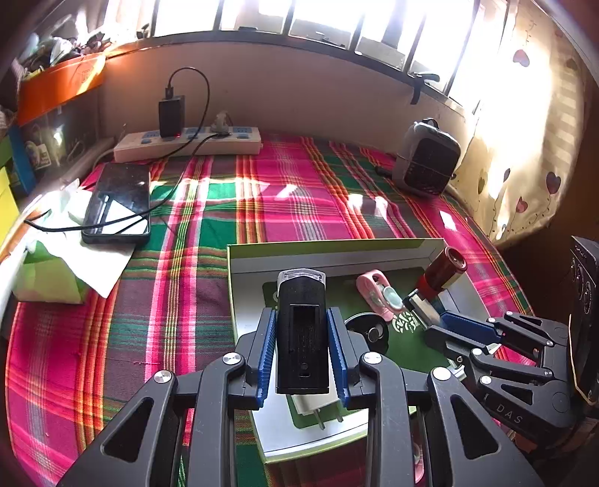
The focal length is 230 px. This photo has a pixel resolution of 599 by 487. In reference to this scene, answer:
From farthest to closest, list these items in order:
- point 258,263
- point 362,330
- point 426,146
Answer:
point 426,146
point 258,263
point 362,330

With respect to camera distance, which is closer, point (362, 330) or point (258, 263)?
point (362, 330)

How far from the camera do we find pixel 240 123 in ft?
1.367

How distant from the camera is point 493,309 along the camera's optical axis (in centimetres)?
23.5

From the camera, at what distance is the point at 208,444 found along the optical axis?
0.041 meters

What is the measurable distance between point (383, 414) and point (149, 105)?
0.564 meters

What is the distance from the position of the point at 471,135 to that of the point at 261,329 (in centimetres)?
67.9

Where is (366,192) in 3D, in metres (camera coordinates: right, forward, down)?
(0.107, 0.345, -0.098)

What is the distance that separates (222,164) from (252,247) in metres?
0.201

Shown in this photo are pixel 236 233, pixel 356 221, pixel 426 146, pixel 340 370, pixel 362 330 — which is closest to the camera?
pixel 340 370

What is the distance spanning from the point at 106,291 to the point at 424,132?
460 millimetres

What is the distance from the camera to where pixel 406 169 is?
352mm

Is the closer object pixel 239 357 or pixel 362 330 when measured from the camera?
pixel 239 357

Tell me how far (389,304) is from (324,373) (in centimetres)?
10.4

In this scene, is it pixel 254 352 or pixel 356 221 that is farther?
pixel 356 221

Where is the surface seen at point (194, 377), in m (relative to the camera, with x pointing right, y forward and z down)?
(-0.040, 0.072, 0.047)

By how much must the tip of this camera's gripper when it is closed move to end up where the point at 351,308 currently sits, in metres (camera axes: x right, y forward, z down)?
(0.046, 0.063, 0.012)

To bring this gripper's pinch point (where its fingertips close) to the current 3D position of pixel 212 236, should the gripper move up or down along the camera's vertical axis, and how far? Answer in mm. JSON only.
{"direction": "up", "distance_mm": 52}

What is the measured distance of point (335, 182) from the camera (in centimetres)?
33.8

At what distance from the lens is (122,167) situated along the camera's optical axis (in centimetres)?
23.2

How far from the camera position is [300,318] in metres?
0.111

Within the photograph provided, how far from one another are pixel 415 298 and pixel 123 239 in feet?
0.871

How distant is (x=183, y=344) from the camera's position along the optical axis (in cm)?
14.3

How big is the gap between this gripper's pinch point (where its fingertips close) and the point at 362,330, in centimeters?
5.7

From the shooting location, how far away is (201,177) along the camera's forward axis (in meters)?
0.279

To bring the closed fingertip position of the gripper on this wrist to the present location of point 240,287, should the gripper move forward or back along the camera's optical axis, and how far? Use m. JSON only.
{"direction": "forward", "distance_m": 0.053}

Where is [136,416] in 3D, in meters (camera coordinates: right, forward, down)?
(-0.051, 0.045, 0.051)
